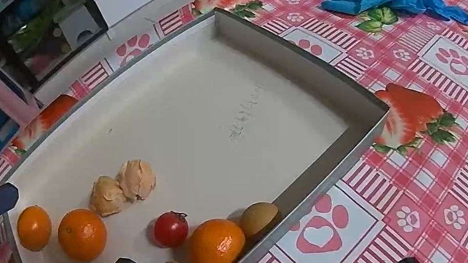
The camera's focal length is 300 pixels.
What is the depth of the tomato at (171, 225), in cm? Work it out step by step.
True size ≈ 2.4 cm
Edge pixels: (171, 211), (171, 247)
Apparent size = 247 - 211 = 36 px
Distance = focal length · true size / apparent size = 300 · 2.4 / 36 = 20.0 cm
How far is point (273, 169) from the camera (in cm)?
22.2
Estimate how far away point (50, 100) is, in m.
1.08
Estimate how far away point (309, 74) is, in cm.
24.4
